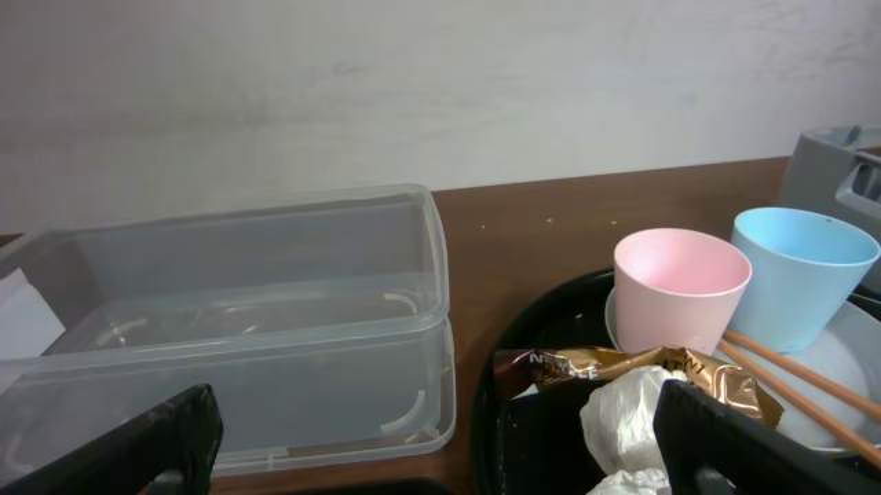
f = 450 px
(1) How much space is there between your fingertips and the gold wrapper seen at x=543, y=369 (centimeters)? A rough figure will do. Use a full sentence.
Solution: The gold wrapper seen at x=543, y=369 lies roughly 21 centimeters from the fingertips.
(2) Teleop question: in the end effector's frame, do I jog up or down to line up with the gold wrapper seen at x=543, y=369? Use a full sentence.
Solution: In the gripper's own frame, the vertical direction toward the gold wrapper seen at x=543, y=369 is down.
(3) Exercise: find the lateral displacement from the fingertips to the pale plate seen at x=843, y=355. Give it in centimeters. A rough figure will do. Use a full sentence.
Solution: For the fingers to line up with the pale plate seen at x=843, y=355, the hand should shift 28 centimeters right.
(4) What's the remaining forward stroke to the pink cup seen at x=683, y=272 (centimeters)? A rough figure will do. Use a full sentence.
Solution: Depth-wise, along the approach, the pink cup seen at x=683, y=272 lies in front of the fingers by 20 centimeters.
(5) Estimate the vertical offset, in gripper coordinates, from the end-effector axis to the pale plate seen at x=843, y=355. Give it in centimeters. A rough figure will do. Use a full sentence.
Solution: The TCP, moving up or down in the gripper's frame to center on the pale plate seen at x=843, y=355, needs to go 13 centimeters down.
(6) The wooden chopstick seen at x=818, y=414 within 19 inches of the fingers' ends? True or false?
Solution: true
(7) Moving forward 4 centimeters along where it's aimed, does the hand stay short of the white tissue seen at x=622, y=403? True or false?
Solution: true
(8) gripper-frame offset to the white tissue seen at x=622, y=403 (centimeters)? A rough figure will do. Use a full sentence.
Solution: The TCP reaches the white tissue seen at x=622, y=403 after a tool-frame translation of 10 centimeters right, 11 centimeters down and 11 centimeters forward.
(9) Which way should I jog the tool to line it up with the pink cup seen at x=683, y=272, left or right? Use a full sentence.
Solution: The pink cup seen at x=683, y=272 lies to the gripper's right.
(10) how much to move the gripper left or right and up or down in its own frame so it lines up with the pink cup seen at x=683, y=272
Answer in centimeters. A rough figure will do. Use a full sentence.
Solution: The alignment correction needed for the pink cup seen at x=683, y=272 in the gripper's frame is 17 centimeters right and 8 centimeters down.
